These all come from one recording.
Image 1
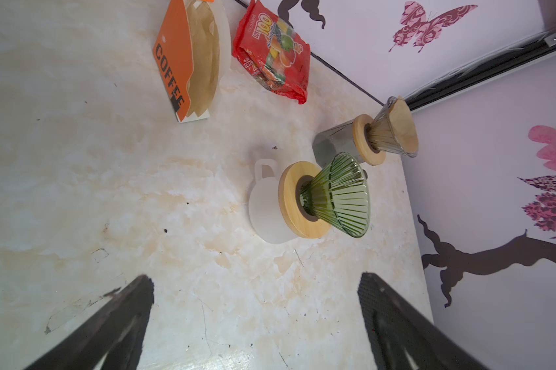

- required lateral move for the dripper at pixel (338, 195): right
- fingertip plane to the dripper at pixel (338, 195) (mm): 173
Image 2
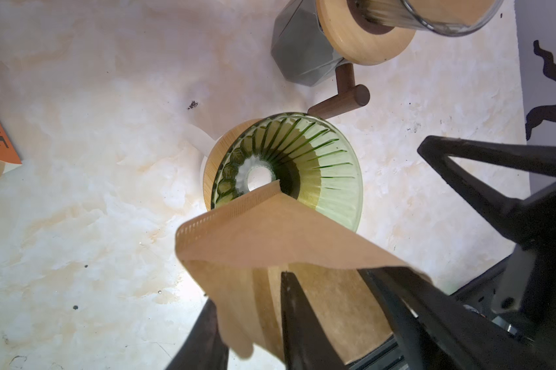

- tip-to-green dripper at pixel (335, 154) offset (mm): 55 to the right, 28 up, 70 forward
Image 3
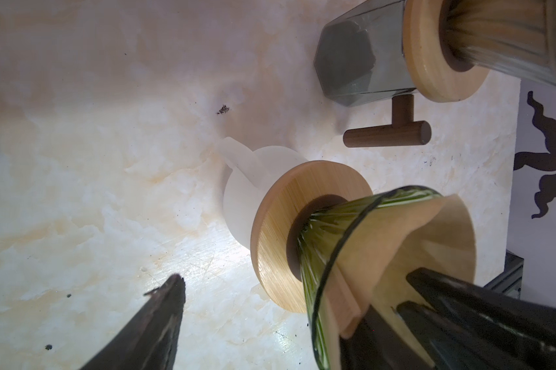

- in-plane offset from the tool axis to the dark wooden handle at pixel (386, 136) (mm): 124 to the right, 17 up
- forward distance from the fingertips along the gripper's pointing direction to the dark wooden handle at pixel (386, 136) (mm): 130
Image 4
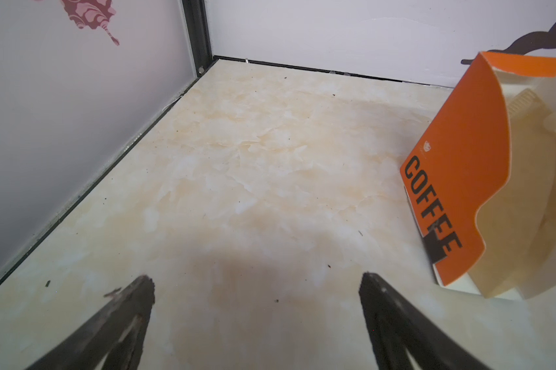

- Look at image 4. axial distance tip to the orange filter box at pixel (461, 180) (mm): 68
